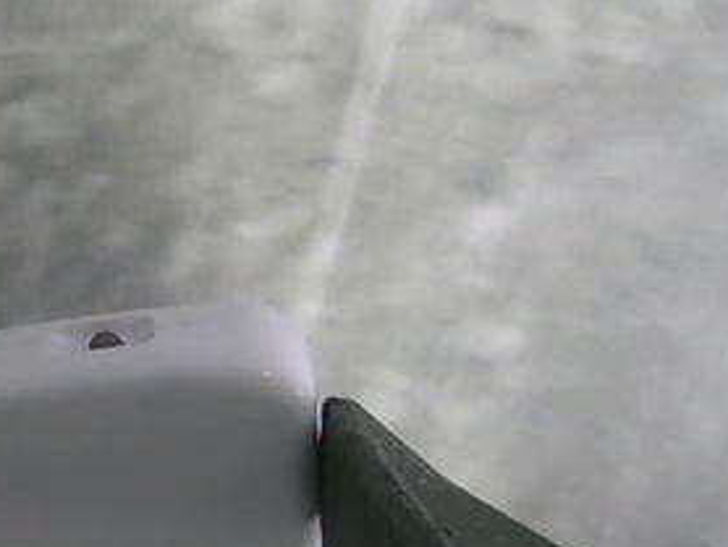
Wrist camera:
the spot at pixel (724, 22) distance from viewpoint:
14.3 inches
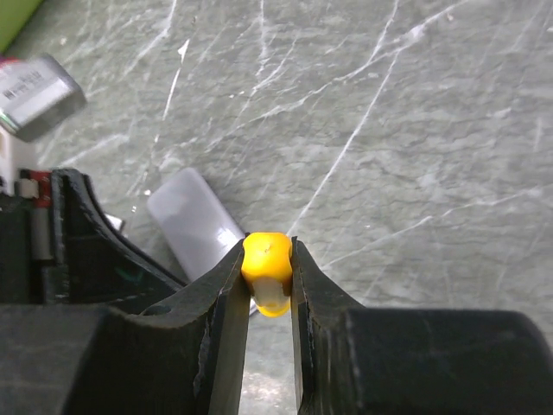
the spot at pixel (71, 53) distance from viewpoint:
16.0 inches
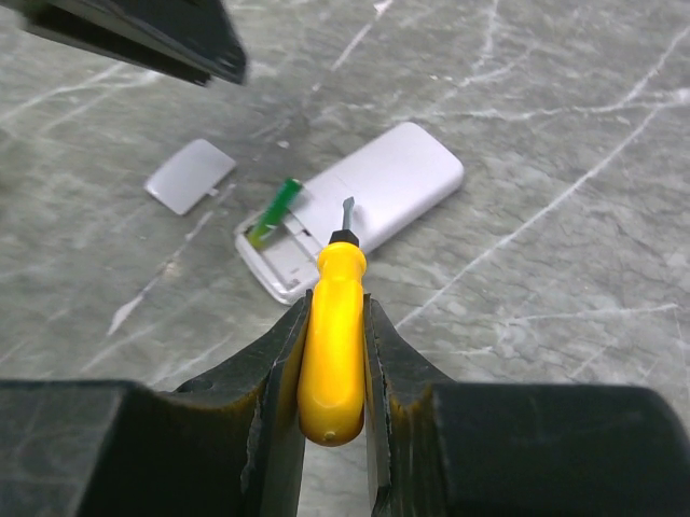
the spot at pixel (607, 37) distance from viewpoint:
12.8 inches
